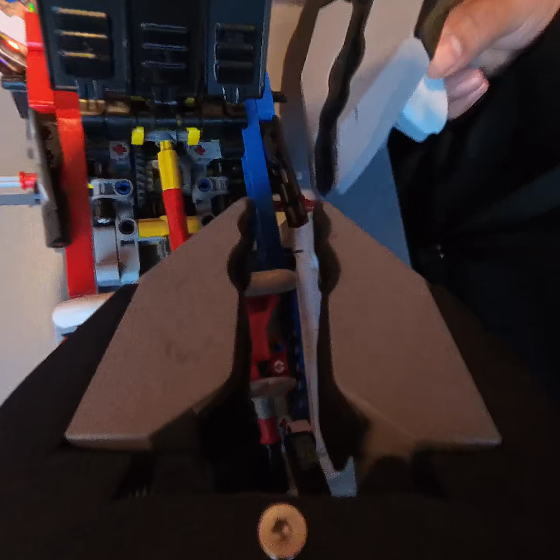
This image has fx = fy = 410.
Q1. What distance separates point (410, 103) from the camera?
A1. 17.8 cm or so.

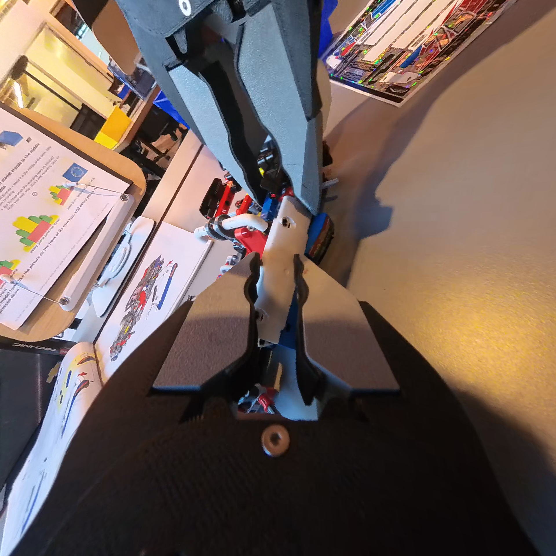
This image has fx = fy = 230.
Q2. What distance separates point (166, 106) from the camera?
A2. 42.3 cm or so.

